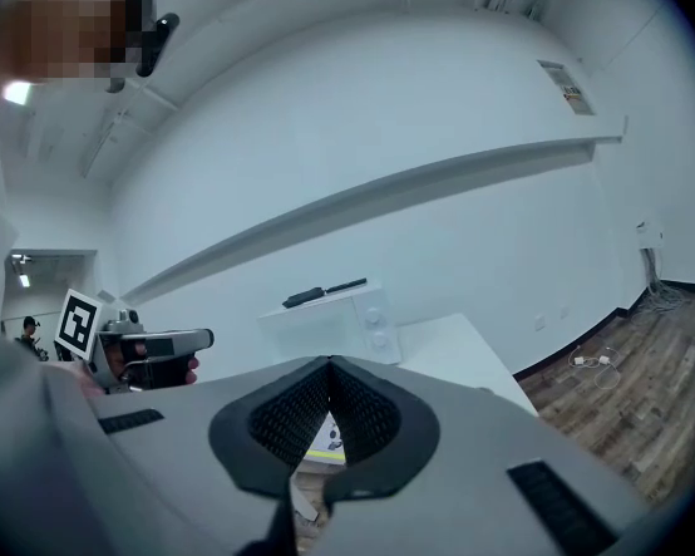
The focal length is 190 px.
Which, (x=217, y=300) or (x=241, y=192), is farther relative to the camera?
(x=217, y=300)

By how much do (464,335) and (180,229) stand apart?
1823 millimetres

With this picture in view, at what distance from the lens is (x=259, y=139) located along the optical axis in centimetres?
93.6

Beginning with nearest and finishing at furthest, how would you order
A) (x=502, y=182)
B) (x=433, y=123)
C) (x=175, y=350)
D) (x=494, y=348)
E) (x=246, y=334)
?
(x=175, y=350)
(x=433, y=123)
(x=502, y=182)
(x=494, y=348)
(x=246, y=334)

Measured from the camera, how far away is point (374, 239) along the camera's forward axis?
1057mm

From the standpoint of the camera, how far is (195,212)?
105.8 cm

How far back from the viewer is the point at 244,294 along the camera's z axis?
3.999 ft

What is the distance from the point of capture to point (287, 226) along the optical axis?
112.3 centimetres

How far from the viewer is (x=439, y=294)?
3.391 feet

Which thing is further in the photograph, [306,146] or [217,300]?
[217,300]

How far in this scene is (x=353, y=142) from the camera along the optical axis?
867 millimetres

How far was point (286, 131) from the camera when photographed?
0.907 meters

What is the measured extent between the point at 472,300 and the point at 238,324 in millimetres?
1545

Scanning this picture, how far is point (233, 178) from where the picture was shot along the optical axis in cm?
98.6

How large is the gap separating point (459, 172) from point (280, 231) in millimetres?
1159

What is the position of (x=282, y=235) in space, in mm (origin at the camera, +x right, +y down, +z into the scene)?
(-408, -268, 1136)

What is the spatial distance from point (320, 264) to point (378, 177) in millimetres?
581

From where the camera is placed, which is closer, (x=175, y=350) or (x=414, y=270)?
(x=175, y=350)

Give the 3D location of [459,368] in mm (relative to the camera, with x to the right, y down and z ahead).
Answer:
(304, 247, 459)

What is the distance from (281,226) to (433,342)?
3.386 feet

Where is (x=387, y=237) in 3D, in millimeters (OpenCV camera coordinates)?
(224, -224, 1046)

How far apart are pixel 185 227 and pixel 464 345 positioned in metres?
1.749

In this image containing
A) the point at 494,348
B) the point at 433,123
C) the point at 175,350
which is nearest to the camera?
the point at 175,350
